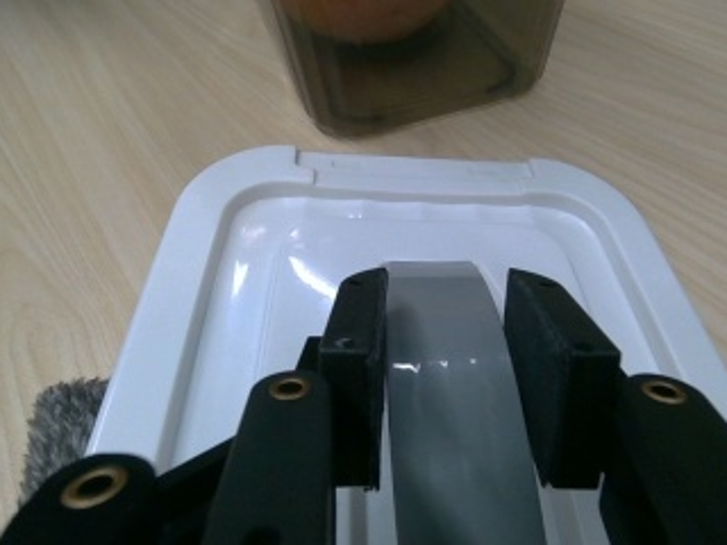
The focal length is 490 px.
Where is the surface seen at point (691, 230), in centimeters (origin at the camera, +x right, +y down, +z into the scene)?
(13.1, -1.7, 18.7)

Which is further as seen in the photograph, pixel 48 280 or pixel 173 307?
pixel 48 280

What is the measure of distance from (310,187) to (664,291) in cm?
12.5

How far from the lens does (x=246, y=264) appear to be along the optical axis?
15.3 cm

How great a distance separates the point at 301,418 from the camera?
63 millimetres

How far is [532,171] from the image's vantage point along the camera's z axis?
185mm

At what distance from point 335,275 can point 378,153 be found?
0.10 meters

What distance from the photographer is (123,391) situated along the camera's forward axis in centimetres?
13.2

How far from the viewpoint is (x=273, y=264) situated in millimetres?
152

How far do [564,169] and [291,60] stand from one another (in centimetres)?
12.8

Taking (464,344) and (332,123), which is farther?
(332,123)

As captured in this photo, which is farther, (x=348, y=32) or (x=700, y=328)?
(x=348, y=32)

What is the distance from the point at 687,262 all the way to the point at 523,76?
0.12 meters

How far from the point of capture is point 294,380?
71 millimetres

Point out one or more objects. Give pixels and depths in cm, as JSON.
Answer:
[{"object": "lid", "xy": [257, 248], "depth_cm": 15.9}]

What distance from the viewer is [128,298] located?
195 mm

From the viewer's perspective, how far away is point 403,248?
0.16 meters

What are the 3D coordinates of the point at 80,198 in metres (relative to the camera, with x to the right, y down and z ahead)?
(-0.129, -0.034, 0.234)
